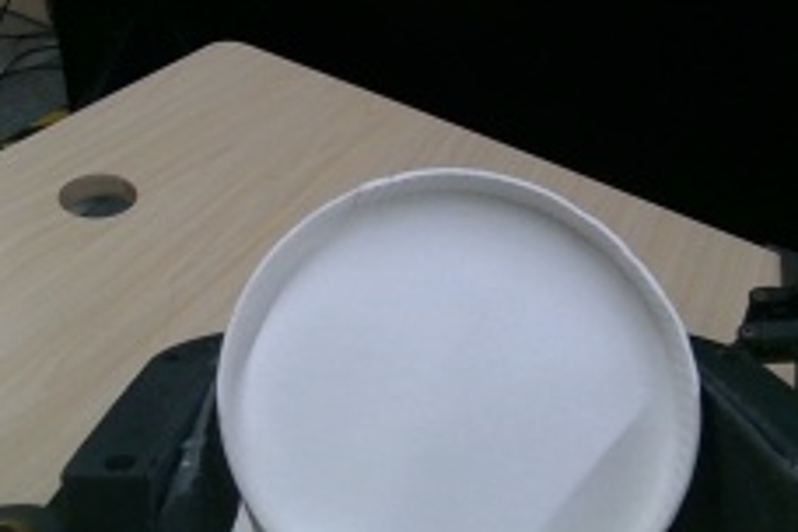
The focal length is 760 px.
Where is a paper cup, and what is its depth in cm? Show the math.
Pixel: (460, 404)
Edges: (258, 531), (650, 279)
Span in pixels = sqrt((650 - 258)^2 + (531 - 279)^2) = 466 px
Actual span: about 5.1 cm
Distance from the camera = focal length * actual span / span in pixels = 760 * 5.1 / 466 = 8.3 cm
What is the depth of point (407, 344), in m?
0.083
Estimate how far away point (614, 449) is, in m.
0.081
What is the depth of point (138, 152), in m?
0.531
